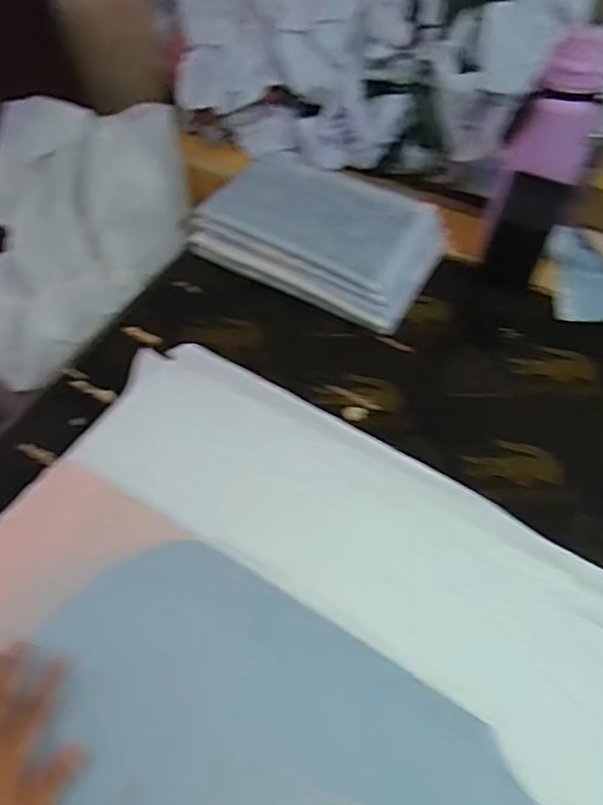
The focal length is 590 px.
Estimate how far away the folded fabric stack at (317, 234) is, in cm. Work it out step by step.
Endpoints: (200, 203), (418, 296)
Physical size: about 34.0 cm
Size in pixels = sqrt((418 - 200)^2 + (296 - 203)^2) = 237 px
Depth = focal length * physical size / size in pixels = 590 * 34.0 / 237 = 84.6 cm
